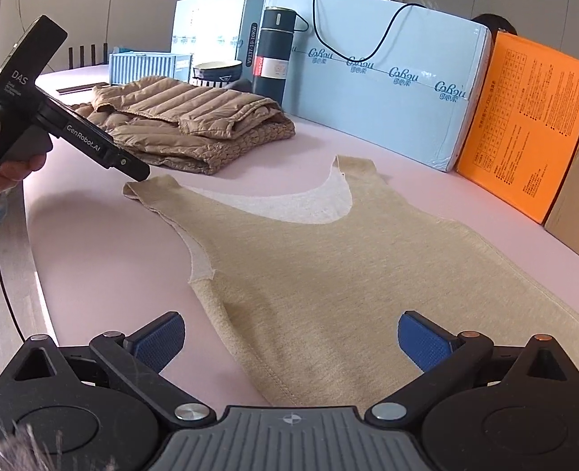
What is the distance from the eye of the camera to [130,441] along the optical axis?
4.5 cm

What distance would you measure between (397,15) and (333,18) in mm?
132

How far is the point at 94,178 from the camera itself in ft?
1.07

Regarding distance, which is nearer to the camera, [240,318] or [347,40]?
[240,318]

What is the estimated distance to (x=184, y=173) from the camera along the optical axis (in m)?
0.37

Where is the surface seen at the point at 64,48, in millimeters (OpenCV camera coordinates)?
(-1559, -1294, 1655)

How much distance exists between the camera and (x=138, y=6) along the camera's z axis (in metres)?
1.88

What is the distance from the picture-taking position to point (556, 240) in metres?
0.42

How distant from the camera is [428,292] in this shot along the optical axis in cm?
25.5

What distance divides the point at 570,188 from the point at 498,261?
25.2 centimetres

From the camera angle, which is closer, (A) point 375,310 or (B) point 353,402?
(B) point 353,402

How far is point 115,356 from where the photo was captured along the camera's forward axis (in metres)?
0.07

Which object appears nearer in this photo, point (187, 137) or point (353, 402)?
point (353, 402)

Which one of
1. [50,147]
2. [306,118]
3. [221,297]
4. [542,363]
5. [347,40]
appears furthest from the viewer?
[306,118]

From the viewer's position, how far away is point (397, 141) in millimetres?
595

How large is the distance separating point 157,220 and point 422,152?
1.600 ft

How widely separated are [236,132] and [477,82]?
0.42 meters

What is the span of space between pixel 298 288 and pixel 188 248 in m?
0.09

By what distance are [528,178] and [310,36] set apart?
0.51 meters

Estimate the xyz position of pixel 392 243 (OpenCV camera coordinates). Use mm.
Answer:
(100, 7, 314)

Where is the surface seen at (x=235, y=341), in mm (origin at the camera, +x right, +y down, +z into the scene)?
(-30, 58, 175)

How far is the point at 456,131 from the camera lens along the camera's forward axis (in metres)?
0.52

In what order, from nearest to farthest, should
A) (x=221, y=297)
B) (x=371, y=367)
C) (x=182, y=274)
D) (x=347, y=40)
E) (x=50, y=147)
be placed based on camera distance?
(x=371, y=367) → (x=221, y=297) → (x=182, y=274) → (x=50, y=147) → (x=347, y=40)
